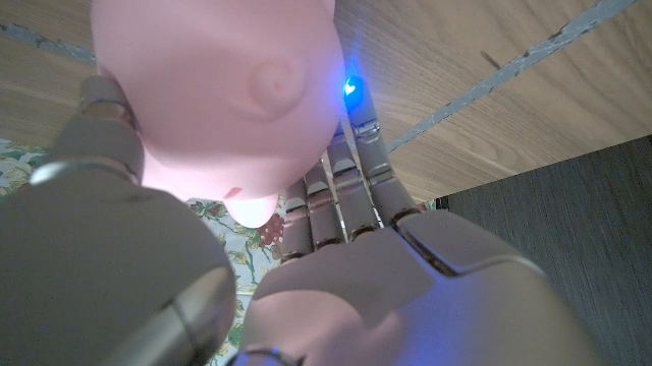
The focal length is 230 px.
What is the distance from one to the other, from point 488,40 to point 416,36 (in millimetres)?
53

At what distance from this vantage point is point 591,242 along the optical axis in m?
1.057

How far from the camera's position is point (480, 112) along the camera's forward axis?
0.236 metres

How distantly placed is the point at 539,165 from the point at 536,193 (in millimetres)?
1290

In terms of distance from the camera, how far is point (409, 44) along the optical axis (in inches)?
6.86

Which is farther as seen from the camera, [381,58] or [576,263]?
[576,263]

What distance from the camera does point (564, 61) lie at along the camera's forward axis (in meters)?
0.179

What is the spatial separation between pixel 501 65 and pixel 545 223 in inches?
58.18

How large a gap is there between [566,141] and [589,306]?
1.289 m

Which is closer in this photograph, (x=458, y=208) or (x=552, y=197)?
(x=552, y=197)

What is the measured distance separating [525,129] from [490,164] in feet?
0.270

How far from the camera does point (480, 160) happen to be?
324 mm

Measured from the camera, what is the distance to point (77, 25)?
0.582 ft

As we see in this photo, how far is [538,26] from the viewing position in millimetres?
157

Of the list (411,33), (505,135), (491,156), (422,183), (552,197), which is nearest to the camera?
(411,33)

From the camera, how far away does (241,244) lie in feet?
1.511

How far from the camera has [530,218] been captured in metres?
1.263

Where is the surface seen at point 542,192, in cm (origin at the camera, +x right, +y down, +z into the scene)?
(120.6, 2.1, 124.1)

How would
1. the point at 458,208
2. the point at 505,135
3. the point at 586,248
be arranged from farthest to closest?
the point at 458,208
the point at 586,248
the point at 505,135

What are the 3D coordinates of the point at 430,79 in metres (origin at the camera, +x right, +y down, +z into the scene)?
(0.097, -0.089, 0.202)

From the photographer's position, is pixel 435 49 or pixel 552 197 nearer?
pixel 435 49

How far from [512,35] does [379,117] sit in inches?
4.67

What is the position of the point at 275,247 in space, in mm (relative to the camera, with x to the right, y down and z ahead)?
(-97, 117, 489)
